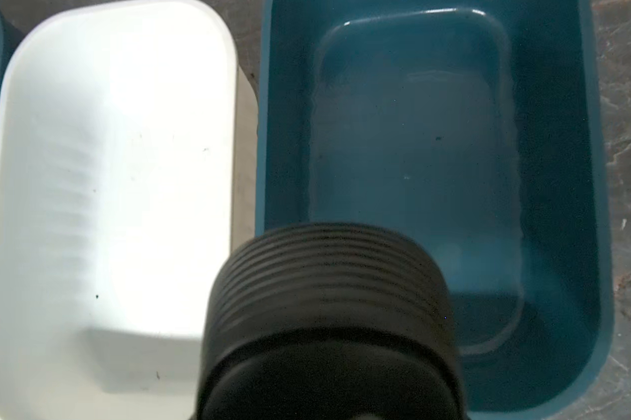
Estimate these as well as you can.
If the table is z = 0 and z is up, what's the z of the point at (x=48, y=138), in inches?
1.6 in
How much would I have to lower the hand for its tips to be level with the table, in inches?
5.2 in
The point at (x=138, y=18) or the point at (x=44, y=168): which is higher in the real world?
the point at (x=138, y=18)
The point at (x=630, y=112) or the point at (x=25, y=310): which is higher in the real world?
the point at (x=25, y=310)
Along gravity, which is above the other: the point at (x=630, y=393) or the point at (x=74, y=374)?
the point at (x=74, y=374)
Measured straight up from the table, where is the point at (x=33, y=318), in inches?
1.5 in
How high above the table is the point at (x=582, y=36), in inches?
2.6 in
